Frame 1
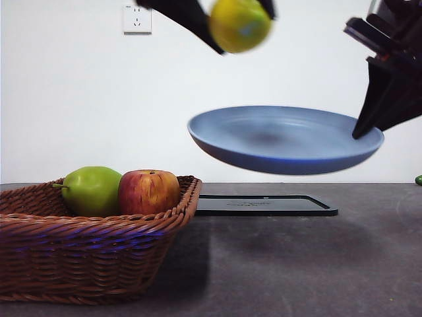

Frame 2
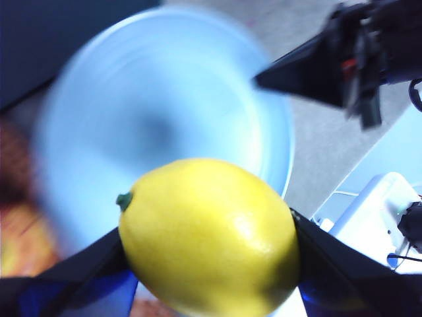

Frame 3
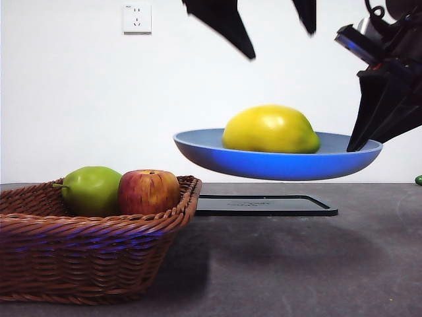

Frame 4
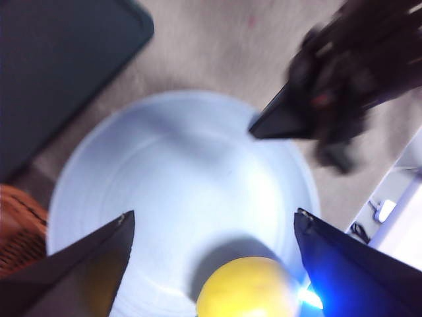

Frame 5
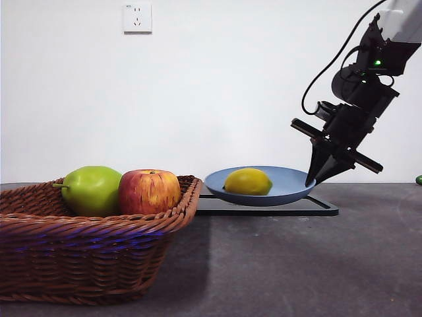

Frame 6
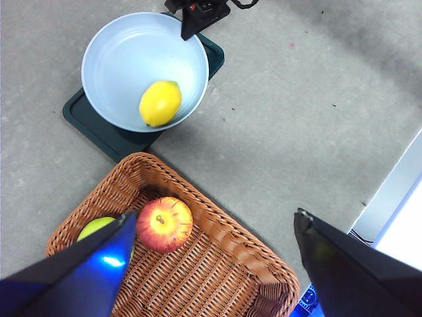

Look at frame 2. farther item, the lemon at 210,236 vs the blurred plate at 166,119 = The blurred plate
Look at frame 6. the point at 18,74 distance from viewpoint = 565 mm
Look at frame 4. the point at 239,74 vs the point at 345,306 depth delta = 285 mm
